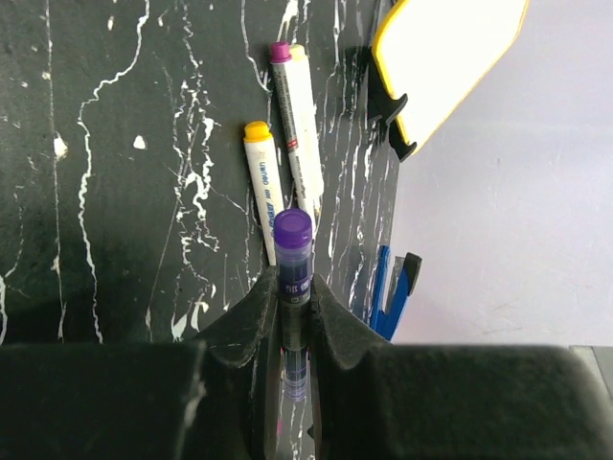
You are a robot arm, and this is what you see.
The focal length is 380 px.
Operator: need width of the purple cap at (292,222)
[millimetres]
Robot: 10 mm
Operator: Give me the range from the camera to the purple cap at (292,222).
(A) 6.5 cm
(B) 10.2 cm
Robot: B
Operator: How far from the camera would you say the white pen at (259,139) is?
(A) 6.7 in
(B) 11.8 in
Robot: A
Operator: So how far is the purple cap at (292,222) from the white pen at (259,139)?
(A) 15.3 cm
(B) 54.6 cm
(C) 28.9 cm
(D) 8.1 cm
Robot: D
